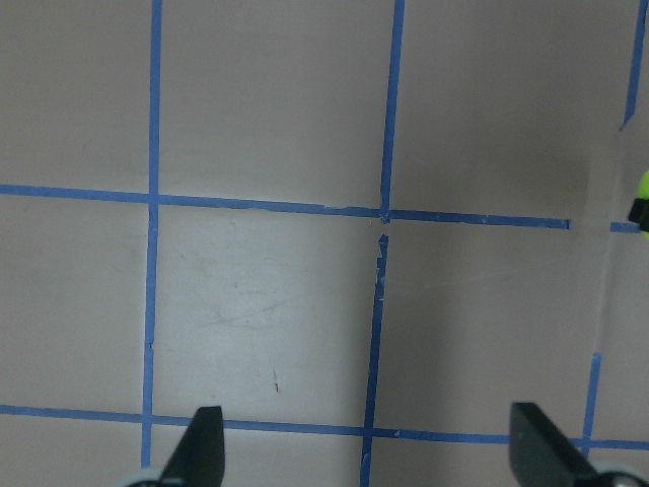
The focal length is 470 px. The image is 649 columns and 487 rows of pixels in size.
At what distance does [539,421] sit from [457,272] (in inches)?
14.64

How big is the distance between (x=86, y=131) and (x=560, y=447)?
49.6 centimetres

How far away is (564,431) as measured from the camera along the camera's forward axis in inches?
20.21

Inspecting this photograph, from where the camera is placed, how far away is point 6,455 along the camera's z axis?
512 mm

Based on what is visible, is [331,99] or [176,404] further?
[176,404]

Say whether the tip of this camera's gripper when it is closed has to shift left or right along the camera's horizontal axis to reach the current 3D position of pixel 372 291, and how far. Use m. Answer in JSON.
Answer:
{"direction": "right", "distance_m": 0.035}

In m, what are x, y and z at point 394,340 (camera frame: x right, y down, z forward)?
(0.072, 0.101, 0.500)

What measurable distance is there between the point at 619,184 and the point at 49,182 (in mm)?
585

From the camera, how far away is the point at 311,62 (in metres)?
0.47

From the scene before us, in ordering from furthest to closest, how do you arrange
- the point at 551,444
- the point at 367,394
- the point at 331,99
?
the point at 367,394, the point at 331,99, the point at 551,444

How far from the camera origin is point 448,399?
50.8cm

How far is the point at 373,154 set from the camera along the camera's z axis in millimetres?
479

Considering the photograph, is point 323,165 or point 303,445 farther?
point 303,445

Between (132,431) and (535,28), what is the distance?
1.945 feet

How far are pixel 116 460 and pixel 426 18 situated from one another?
1.860ft

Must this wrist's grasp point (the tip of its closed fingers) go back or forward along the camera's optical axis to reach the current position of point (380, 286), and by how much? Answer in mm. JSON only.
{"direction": "forward", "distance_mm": 334}

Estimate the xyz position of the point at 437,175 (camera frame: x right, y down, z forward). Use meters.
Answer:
(0.113, -0.072, 0.481)

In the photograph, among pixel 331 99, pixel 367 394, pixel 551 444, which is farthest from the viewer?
pixel 367 394

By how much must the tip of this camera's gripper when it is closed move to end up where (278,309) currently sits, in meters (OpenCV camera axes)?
(-0.064, 0.011, 0.336)

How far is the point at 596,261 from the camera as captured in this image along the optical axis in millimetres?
492

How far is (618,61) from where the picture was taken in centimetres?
47.0

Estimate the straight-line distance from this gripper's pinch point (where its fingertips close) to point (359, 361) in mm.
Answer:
350

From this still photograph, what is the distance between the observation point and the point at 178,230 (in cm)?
48.7

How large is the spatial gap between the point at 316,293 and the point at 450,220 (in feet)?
0.52

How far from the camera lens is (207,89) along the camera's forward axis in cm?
47.1

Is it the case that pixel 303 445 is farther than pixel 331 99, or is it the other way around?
pixel 303 445

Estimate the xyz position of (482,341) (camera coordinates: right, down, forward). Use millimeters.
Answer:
(165, 102, 501)
